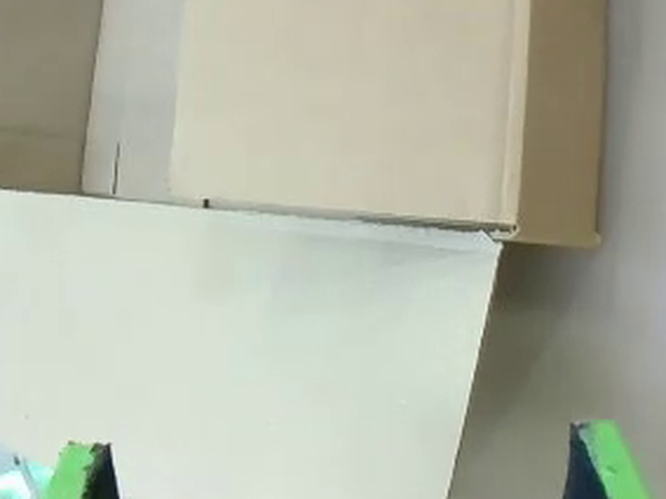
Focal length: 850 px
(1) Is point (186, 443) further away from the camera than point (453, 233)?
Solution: yep
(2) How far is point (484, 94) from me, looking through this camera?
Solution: roughly 0.267 m
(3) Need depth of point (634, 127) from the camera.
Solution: roughly 0.350 m
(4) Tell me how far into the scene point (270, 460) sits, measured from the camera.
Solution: roughly 0.319 m
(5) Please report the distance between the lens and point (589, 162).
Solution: roughly 0.337 m
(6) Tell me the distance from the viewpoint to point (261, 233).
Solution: roughly 0.336 m
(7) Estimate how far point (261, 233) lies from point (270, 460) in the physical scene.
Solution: roughly 0.089 m
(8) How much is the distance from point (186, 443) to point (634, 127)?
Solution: roughly 0.232 m
